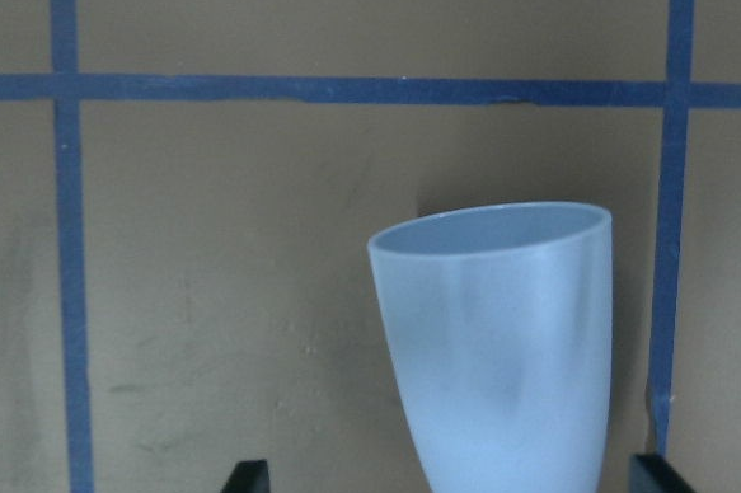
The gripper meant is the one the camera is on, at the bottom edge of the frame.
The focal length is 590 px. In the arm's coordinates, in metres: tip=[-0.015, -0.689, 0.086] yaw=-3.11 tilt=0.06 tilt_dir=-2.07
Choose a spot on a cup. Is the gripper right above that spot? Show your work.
Cup: pixel (501, 384)
Spot straight below the gripper: (438, 440)
Error right in the picture ~ 0.018 m
Error up in the picture ~ 0.020 m
Picture right, in the arm's axes = (cos(yaw), sin(yaw)) = (cos(-3.11), sin(-3.11)) = (-1.000, -0.032)
Picture up, in the arm's axes = (-sin(yaw), cos(yaw)) = (0.032, -1.000)
Move = error right * picture right + error up * picture up = 0.018 * (-1.000, -0.032) + 0.020 * (0.032, -1.000) = (-0.017, -0.021) m
Goal = tip + move = (-0.015, -0.689) + (-0.017, -0.021) = (-0.032, -0.710) m
Distance to move = sqrt((-0.017)**2 + (-0.021)**2) = 0.027 m
Lined up (within 0.02 m)? 0.027 >= 0.02, so no
